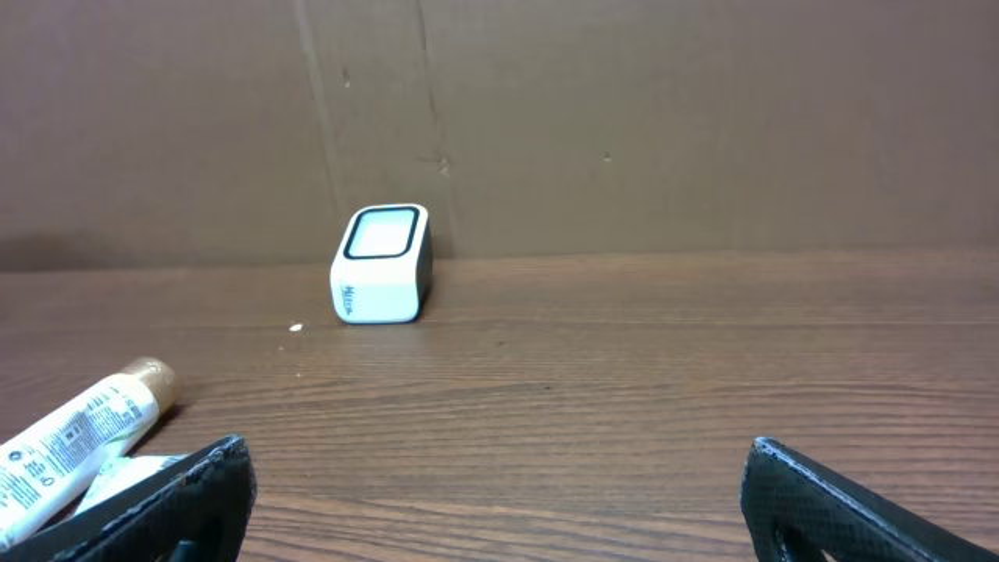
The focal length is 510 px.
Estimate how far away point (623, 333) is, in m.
0.463
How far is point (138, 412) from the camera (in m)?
0.378
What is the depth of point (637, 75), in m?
0.540
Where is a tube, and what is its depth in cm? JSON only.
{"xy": [53, 458], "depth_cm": 32.7}
